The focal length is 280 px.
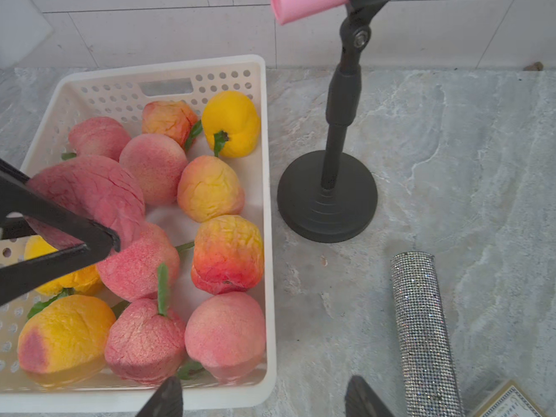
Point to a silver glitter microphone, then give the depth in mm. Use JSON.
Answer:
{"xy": [423, 351], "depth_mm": 228}

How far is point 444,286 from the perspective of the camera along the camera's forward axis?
0.287 m

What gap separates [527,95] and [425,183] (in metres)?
0.202

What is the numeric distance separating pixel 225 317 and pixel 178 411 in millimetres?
135

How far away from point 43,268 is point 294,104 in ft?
1.183

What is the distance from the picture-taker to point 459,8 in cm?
40.9

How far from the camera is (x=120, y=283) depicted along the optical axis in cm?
24.0

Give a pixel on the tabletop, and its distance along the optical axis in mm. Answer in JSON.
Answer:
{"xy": [481, 178], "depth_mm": 346}

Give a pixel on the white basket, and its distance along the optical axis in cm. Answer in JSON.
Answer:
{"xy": [89, 398], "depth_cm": 17.7}

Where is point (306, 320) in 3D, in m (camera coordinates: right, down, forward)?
(0.027, 0.104, 0.275)

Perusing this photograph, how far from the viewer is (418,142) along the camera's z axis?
378mm

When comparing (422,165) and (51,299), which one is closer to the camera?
(51,299)

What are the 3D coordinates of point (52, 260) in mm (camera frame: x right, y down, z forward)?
(-121, 26, 143)

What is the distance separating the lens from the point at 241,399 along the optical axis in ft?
0.571

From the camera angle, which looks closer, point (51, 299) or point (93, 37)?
point (51, 299)

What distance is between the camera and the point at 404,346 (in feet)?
0.786

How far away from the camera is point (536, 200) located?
0.329 metres

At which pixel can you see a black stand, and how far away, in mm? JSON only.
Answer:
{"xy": [328, 197], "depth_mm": 322}

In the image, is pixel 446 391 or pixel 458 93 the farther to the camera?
pixel 458 93

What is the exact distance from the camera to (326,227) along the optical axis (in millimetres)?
308

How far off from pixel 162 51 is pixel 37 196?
1.442 feet
